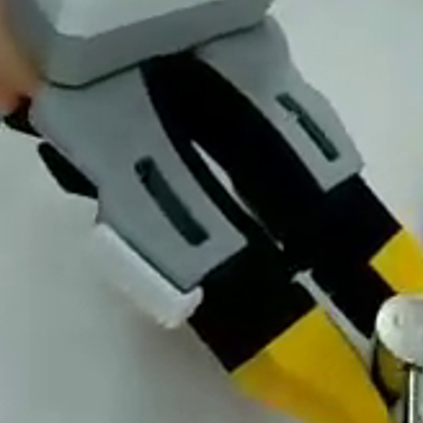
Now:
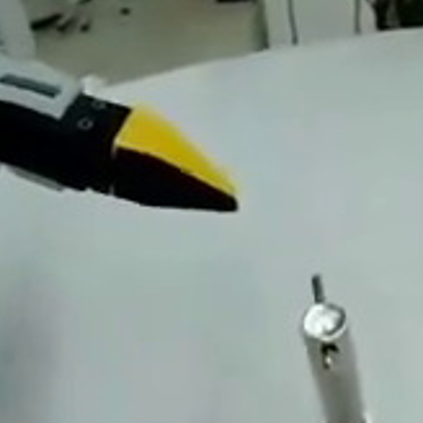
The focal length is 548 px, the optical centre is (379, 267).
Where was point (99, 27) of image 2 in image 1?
out of view
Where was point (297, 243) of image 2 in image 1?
[403, 111]
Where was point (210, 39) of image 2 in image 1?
out of view
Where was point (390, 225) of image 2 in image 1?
out of view
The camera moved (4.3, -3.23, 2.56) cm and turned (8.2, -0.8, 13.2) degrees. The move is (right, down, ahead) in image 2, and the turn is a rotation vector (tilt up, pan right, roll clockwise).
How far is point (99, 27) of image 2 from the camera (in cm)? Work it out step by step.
Match in image 1: out of view, so can't triangulate
Estimated depth ≈ 308.3 cm
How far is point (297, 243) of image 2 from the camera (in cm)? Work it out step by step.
Match in image 1: (403, 111)
Lens distortion: too large to triangulate
Estimated depth ≈ 27.3 cm
